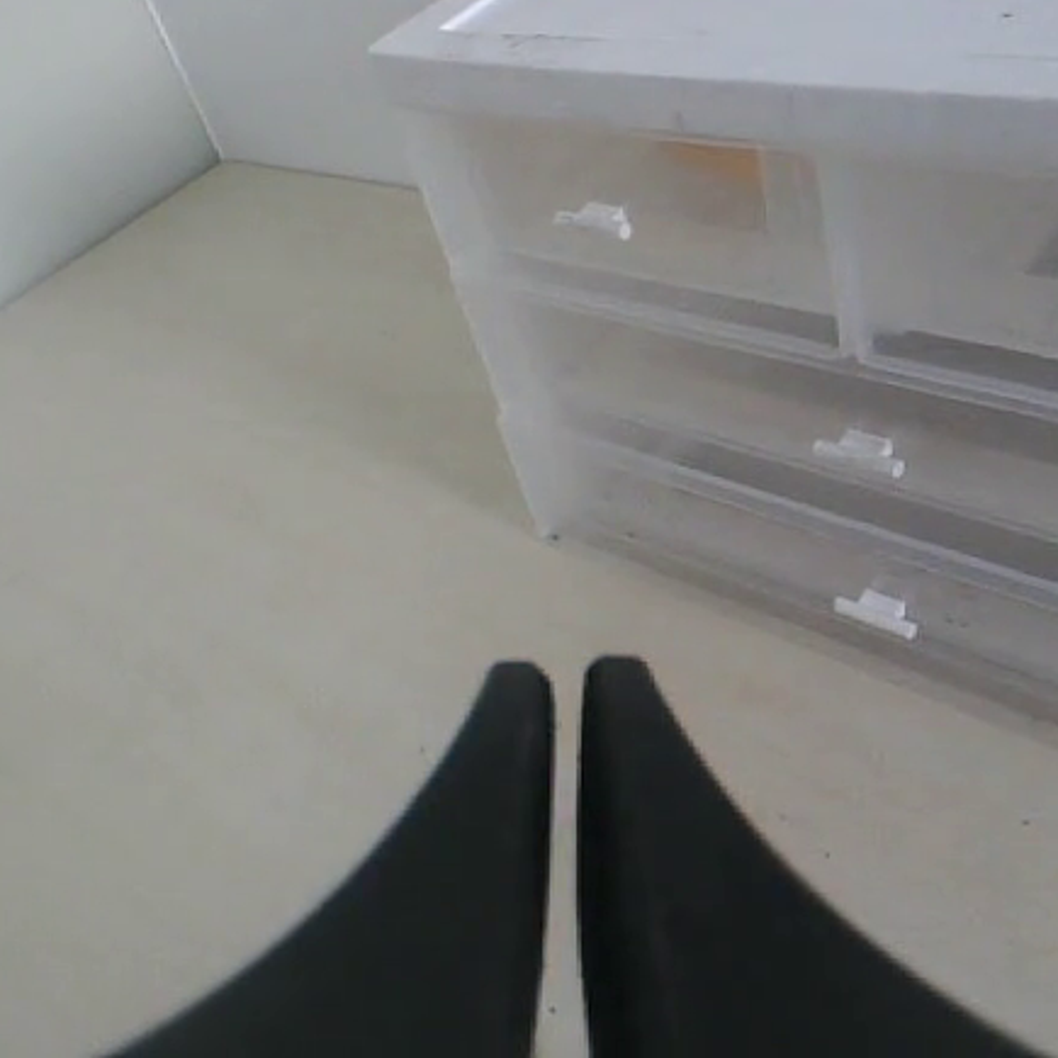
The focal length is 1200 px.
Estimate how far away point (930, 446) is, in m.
0.384
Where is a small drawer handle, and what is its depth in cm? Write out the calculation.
Location: (864, 451)
Endpoints: (819, 440), (904, 461)
Span in the image = sqrt((904 - 819)^2 + (461 - 440)^2) = 88 px
Actual span ≈ 3.0 cm
Distance from the camera = focal length * actual span / span in the image = 1200 * 3.0 / 88 = 40.9 cm
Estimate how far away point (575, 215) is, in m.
0.418
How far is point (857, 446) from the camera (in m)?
0.404
